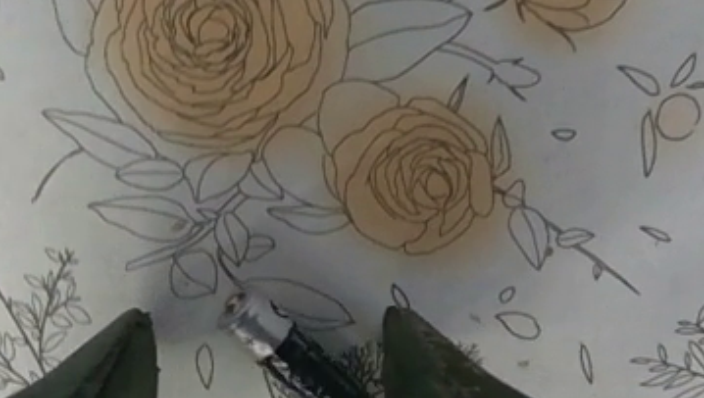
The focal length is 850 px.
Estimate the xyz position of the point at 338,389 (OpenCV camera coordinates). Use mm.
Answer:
(-3, 34, 152)

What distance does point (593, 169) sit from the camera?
14.7 cm

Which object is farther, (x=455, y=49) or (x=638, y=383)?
(x=638, y=383)

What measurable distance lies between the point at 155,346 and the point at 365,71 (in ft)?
0.201

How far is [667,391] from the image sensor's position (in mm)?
162

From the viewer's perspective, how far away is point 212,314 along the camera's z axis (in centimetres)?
14.9

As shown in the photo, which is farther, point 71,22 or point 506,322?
point 506,322

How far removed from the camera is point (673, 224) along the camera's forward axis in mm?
152

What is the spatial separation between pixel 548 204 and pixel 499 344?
0.089 feet

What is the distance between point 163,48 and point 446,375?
6.8 cm

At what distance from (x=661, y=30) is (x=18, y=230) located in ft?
0.365

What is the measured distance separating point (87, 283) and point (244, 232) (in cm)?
2.9

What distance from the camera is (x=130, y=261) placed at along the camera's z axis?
0.476ft

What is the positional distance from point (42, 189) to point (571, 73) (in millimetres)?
90

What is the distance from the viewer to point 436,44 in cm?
13.8

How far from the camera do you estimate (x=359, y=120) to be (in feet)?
0.463

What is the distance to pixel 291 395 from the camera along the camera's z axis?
0.509ft

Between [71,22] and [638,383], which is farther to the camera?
[638,383]

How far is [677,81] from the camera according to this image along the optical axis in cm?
14.4

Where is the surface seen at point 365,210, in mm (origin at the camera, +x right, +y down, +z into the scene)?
(2, 2, 146)

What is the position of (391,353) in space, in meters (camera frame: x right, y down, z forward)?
(0.006, 0.025, 0.139)
